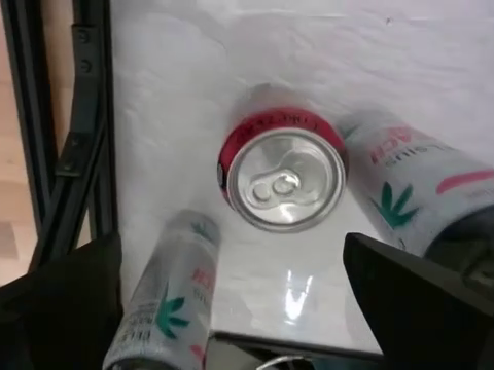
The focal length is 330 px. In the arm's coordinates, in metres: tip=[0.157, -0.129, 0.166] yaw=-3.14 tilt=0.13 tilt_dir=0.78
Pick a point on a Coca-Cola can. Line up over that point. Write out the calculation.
Coca-Cola can: pixel (282, 154)
Where the gripper would land: (231, 185)
Error right in the picture ≈ 0.021 m
Error up in the picture ≈ 0.015 m
Picture right, in the arm's axes = (cos(yaw), sin(yaw)) = (cos(-3.14), sin(-3.14)) = (-1.000, -0.002)
Picture up, in the arm's axes = (-sin(yaw), cos(yaw)) = (0.002, -1.000)
Move = error right · picture right + error up · picture up = 0.021 · (-1.000, -0.002) + 0.015 · (0.002, -1.000) = (-0.021, -0.015) m
Target = tip + move = (0.157, -0.129) + (-0.021, -0.015) = (0.136, -0.144) m
Distance to move = √((-0.021)² + (-0.015)²) = 0.026 m
Already lined up (within 0.02 m)? 0.026 ≥ 0.02, so no
